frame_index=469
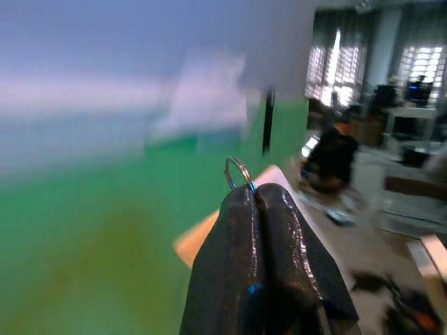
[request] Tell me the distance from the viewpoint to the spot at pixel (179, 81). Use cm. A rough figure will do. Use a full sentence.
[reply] From the viewpoint of this photo, the spot at pixel (179, 81) is 17 centimeters away.
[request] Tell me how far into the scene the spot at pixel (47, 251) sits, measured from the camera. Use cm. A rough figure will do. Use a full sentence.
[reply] The depth of the spot at pixel (47, 251) is 12 centimeters.
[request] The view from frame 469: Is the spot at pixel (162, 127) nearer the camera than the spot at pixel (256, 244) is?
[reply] no
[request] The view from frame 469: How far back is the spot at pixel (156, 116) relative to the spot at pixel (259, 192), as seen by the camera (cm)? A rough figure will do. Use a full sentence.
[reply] Relative to the spot at pixel (259, 192), the spot at pixel (156, 116) is further back by 6 centimeters.
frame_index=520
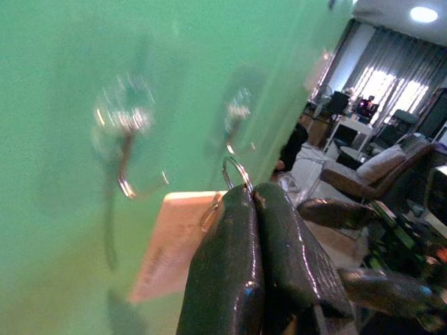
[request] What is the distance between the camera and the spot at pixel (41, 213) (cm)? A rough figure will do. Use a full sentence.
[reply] The spot at pixel (41, 213) appears at a camera distance of 10 centimeters.
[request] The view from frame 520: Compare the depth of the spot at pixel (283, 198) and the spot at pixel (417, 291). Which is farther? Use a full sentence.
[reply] Between the spot at pixel (283, 198) and the spot at pixel (417, 291), the greater distance from the camera belongs to the spot at pixel (417, 291).
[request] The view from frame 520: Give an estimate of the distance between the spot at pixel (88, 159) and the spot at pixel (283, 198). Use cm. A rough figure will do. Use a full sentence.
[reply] From the spot at pixel (88, 159) to the spot at pixel (283, 198) it is 7 centimeters.
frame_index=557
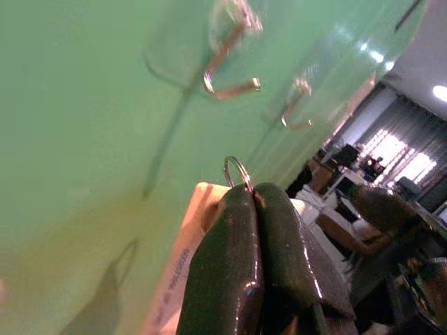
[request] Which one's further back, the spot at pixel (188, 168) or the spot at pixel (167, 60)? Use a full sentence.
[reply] Of the pair the spot at pixel (188, 168) and the spot at pixel (167, 60), the one farther out is the spot at pixel (188, 168).
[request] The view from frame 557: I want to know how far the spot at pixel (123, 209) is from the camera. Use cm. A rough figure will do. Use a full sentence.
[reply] As far as I can tell, the spot at pixel (123, 209) is 13 centimeters from the camera.
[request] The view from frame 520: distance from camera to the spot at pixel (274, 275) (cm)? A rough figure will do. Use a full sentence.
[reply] The image puts the spot at pixel (274, 275) at a depth of 6 centimeters.
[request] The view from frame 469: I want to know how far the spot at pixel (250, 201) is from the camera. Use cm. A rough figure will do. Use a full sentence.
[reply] The spot at pixel (250, 201) sits 8 centimeters from the camera.
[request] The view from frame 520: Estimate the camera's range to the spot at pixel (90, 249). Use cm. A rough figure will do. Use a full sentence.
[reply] The spot at pixel (90, 249) sits 13 centimeters from the camera.
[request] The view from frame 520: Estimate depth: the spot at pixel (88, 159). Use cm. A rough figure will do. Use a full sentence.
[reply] The spot at pixel (88, 159) appears at a camera distance of 10 centimeters.
